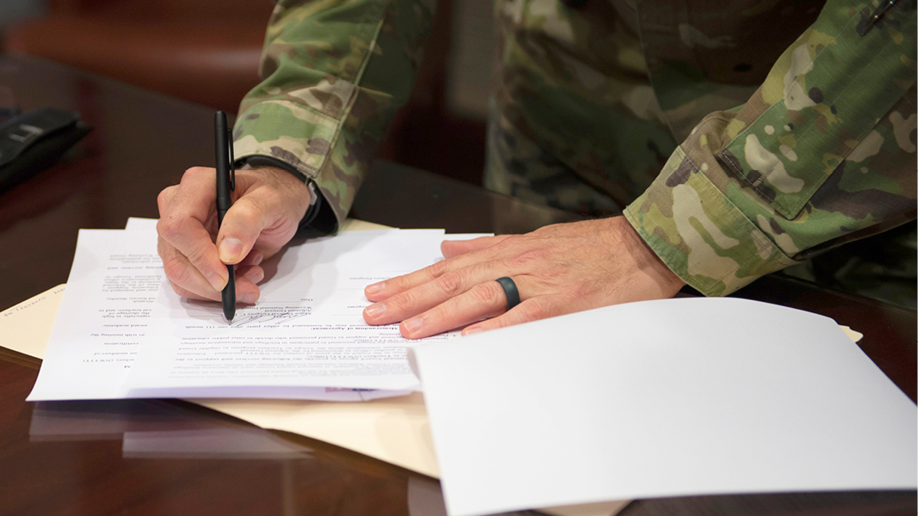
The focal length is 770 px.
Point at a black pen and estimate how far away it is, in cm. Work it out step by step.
Location: (224, 199)
Edge pixels: (221, 111), (231, 321)
Span in pixels = √((231 - 221)² + (321 - 111)²) = 210 px
Physical span ≈ 12.6 cm
Depth = focal length · physical span / span in pixels = 770 · 12.6 / 210 = 46.2 cm
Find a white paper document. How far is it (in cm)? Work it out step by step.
Location: (244, 353)
Edge pixels: (50, 339), (450, 335)
Span in pixels = √((450 - 50)² + (339 - 335)²) = 400 px
Physical span ≈ 21.8 cm
Depth = focal length · physical span / span in pixels = 770 · 21.8 / 400 = 42.0 cm
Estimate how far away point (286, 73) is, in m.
0.564
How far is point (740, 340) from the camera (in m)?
0.364
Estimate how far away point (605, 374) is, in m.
0.341
